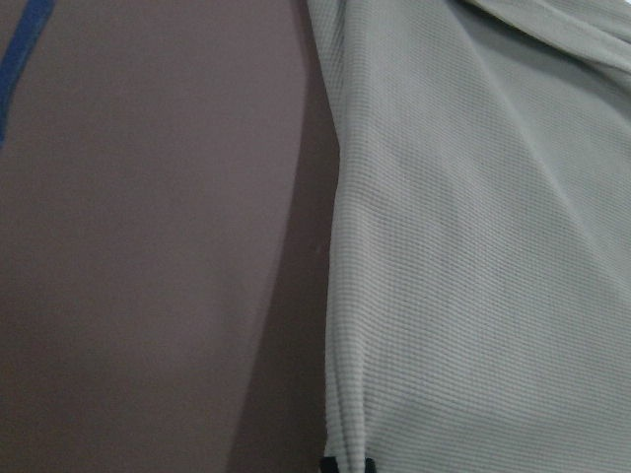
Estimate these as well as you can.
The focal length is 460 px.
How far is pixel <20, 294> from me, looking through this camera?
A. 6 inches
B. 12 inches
A
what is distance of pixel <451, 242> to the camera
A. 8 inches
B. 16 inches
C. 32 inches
A
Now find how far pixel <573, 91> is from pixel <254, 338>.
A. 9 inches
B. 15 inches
A
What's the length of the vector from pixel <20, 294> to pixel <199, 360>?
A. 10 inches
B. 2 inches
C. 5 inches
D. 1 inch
B
